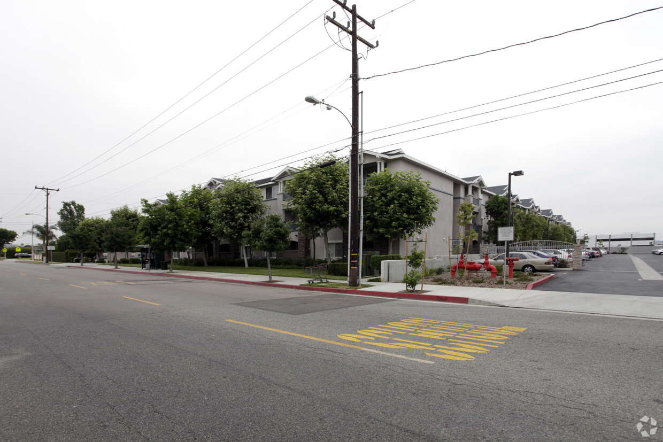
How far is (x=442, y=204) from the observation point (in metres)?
34.0

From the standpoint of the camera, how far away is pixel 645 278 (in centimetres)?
1836

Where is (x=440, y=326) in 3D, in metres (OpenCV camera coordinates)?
(2.32, 2.23, 7.64)

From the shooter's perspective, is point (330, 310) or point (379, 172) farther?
point (379, 172)

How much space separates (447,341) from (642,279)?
55.9 ft

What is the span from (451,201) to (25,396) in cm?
3555

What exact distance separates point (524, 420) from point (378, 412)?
4.50 ft

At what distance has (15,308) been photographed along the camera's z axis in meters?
10.6

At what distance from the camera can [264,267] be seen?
109 ft

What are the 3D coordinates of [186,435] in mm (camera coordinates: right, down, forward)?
(-1290, 1918, 3217)

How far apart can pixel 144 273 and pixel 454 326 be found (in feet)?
96.9

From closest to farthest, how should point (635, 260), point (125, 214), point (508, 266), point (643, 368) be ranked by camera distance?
point (643, 368), point (508, 266), point (635, 260), point (125, 214)

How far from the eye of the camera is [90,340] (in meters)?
6.68

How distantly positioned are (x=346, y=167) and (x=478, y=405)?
83.5 ft

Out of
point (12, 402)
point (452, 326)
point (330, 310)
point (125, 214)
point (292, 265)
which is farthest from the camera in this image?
point (125, 214)

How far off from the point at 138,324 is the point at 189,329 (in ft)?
5.05

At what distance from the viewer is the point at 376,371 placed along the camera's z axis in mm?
4797

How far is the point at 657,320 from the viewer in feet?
26.7

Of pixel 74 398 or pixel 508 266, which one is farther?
pixel 508 266

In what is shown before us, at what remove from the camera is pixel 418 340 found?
6434 mm

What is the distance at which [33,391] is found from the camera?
4305 mm

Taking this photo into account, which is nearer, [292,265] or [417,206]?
[417,206]

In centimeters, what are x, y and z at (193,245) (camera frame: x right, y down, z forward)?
(-1388, 243, 3634)
